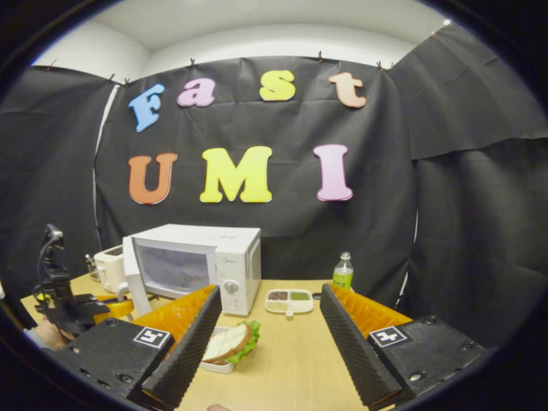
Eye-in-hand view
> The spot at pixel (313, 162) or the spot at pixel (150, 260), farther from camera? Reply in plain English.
Of the spot at pixel (313, 162) and the spot at pixel (150, 260), the more remote from the camera is the spot at pixel (313, 162).
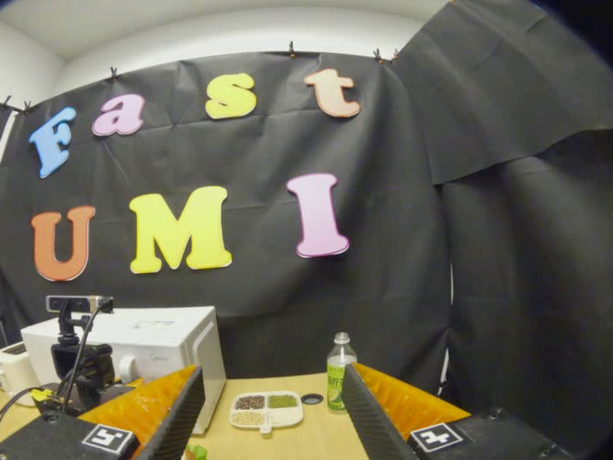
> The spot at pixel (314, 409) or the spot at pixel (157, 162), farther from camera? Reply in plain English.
Of the spot at pixel (314, 409) and the spot at pixel (157, 162), the more remote from the camera is the spot at pixel (157, 162).
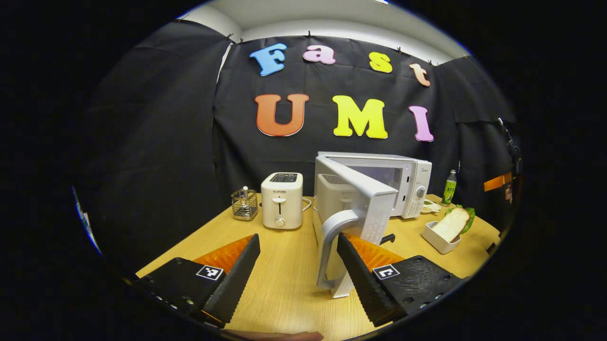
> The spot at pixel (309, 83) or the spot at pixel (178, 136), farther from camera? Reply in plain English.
Of the spot at pixel (309, 83) and the spot at pixel (178, 136), the more remote from the camera is the spot at pixel (309, 83).
